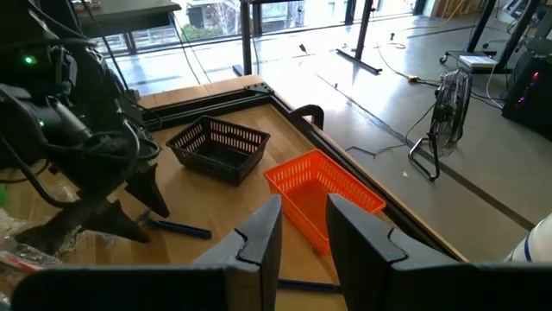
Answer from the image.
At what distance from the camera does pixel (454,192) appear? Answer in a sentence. From the lens, pixel (454,192) is about 172 centimeters away.
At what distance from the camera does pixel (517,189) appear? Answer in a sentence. From the lens, pixel (517,189) is about 175 centimeters away.
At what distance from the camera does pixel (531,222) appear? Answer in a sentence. From the lens, pixel (531,222) is about 156 centimeters away.
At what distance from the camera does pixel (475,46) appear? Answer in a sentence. From the lens, pixel (475,46) is about 348 centimeters away.
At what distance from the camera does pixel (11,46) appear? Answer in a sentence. From the lens, pixel (11,46) is about 29 centimeters away.
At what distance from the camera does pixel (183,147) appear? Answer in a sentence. From the lens, pixel (183,147) is about 52 centimeters away.
